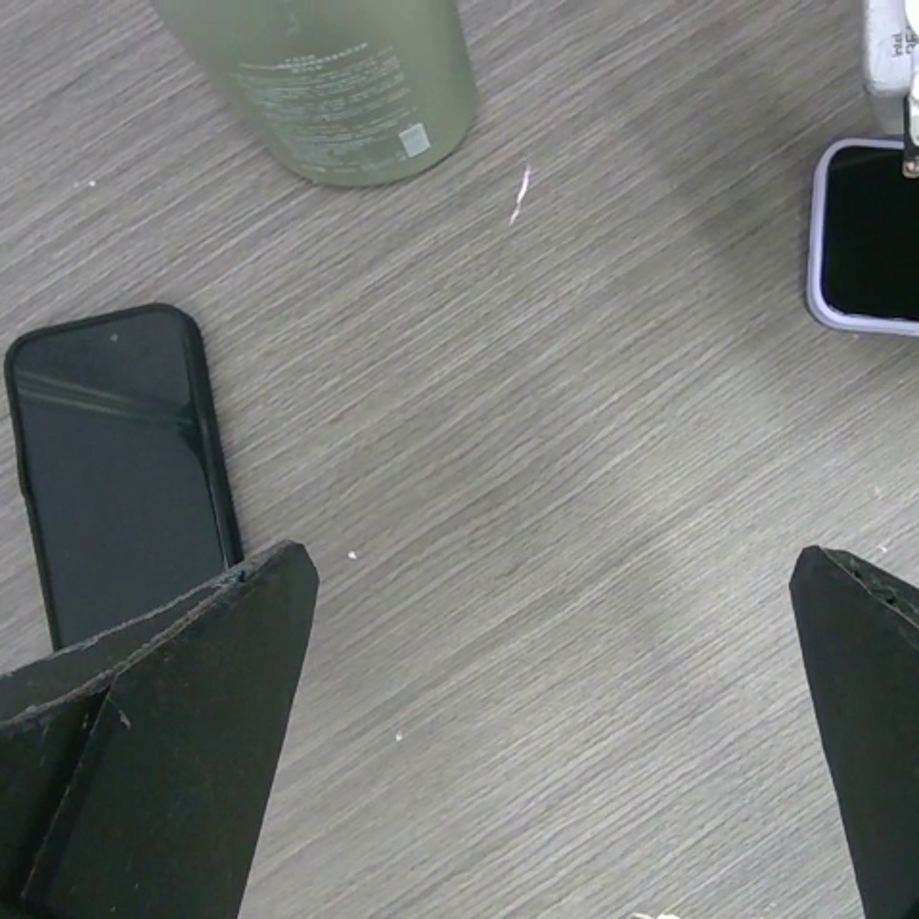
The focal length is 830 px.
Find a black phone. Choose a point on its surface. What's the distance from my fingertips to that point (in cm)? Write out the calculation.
Where the fingertips would meet: pixel (564, 563), depth ≈ 14.9 cm
Black phone: pixel (123, 468), depth ≈ 31.7 cm
Ahead = object depth - fingertip depth = 31.7 - 14.9 = 16.8 cm
Right of the fingertips ≈ -17.4 cm
Down from the fingertips ≈ -1.6 cm
Distance = sqrt(ahead^2 + right^2 + down^2) = sqrt(16.8^2 + (-17.4)^2 + (-1.6)^2) = 24.2 cm
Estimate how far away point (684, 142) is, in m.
0.338
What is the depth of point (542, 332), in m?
0.333
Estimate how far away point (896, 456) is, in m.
0.330
